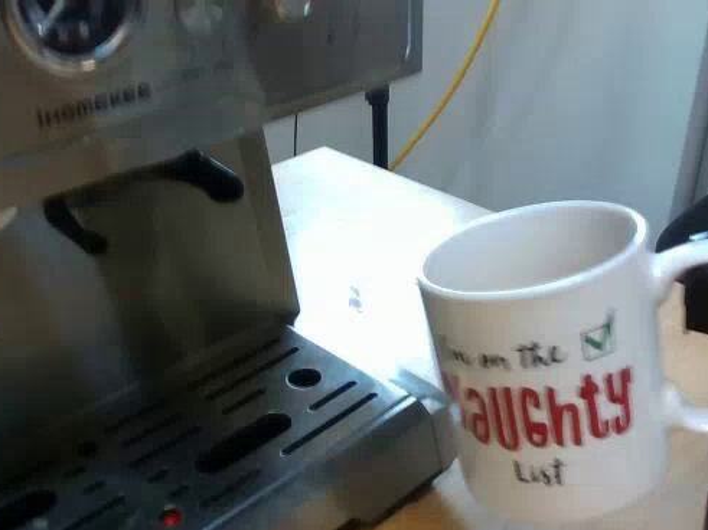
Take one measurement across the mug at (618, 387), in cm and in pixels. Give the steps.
Real size: about 11.0 cm
Opposite edges: (572, 201), (644, 493)
Size in pixels = sqrt((644 - 572)^2 + (493 - 201)^2) = 301 px
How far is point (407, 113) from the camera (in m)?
1.576
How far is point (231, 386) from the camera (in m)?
0.468
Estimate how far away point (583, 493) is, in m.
0.303
